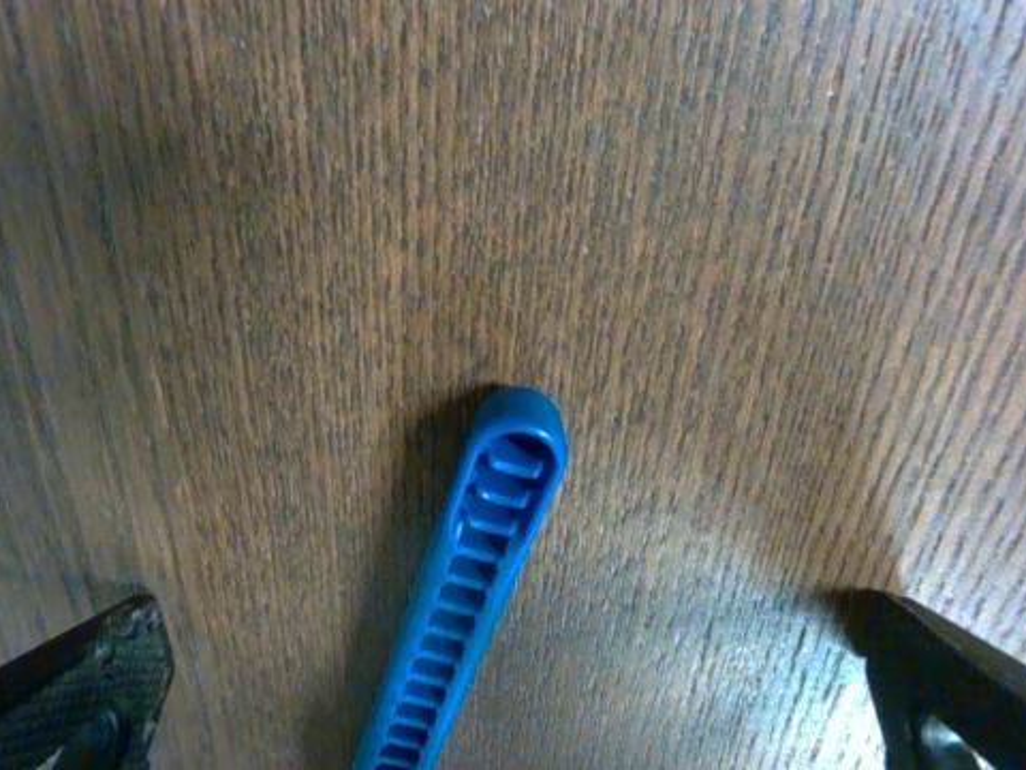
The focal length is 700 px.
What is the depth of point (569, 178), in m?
0.072
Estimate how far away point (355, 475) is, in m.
0.089
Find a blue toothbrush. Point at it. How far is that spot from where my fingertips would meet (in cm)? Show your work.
Where the fingertips would meet: at (501, 638), depth: about 9.5 cm
Blue toothbrush: at (511, 467), depth: about 7.5 cm
Ahead = object depth - fingertip depth = 7.5 - 9.5 = -2.0 cm
Right of the fingertips: about 0.1 cm
Down from the fingertips: about -2.6 cm
Straight-line distance = sqrt(ahead^2 + right^2 + down^2) = sqrt((-2.0)^2 + 0.1^2 + (-2.6)^2) = 3.3 cm
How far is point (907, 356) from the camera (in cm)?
8.0
